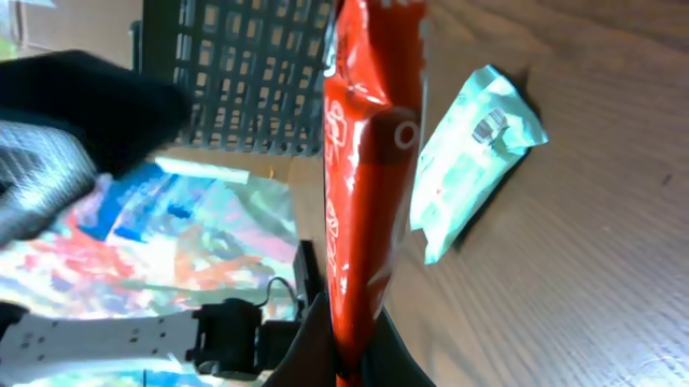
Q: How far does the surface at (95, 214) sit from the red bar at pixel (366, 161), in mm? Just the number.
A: 1107
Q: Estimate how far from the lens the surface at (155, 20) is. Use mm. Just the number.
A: 347
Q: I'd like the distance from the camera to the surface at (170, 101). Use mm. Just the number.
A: 152
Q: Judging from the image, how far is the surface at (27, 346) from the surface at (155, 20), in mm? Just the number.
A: 364
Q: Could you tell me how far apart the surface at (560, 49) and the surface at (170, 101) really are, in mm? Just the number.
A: 215
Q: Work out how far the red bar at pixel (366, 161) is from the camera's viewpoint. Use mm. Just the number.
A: 52
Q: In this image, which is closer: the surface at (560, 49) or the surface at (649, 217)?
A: surface at (649, 217)
